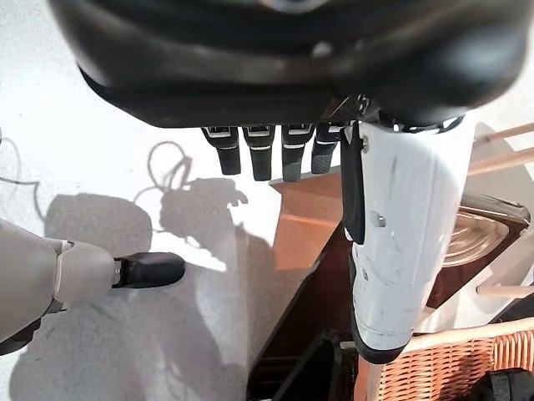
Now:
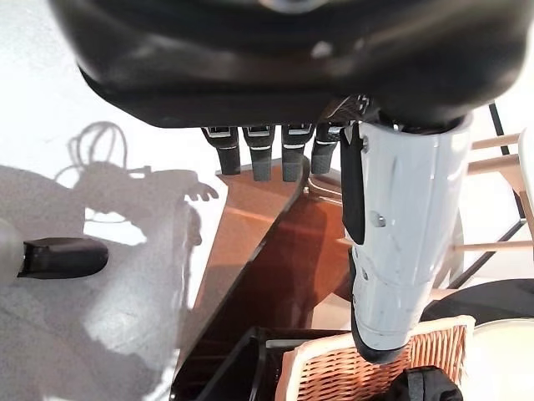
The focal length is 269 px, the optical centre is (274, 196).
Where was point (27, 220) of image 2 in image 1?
[120, 238]
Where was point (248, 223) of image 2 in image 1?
[303, 228]
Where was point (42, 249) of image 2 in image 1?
[135, 263]
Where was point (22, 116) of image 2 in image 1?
[110, 152]
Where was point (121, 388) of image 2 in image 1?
[204, 385]
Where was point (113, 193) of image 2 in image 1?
[184, 210]
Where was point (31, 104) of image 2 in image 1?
[115, 141]
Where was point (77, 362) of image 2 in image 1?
[166, 360]
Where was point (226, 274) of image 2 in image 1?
[287, 278]
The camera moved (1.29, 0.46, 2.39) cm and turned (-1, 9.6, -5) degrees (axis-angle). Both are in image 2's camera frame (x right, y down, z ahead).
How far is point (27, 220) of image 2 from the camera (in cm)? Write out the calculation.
Match in image 1: (120, 238)
Lens distortion: small
With the camera's turn undone = (120, 238) rotated by (1, -9.6, 5) degrees = (50, 221)
Parallax in x = 50 - 27 = 23 px
Pixels from centre = 50 - 274 = -224 px
Depth = (focal length * move right - pixels from centre * move ahead) / parallax = (269 * 1.29 - (-224) * 2.39) / 23 = (347.01 - (-535.36)) / 23 = 882.37 / 23 = 38.4 cm
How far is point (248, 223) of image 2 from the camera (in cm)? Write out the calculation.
Match in image 1: (303, 228)
Lens distortion: small
With the camera's turn undone = (303, 228) rotated by (1, -9.6, 5) degrees = (255, 224)
Parallax in x = 255 - 248 = 7 px, too small to triangulate
Depth ≈ 52.1 cm
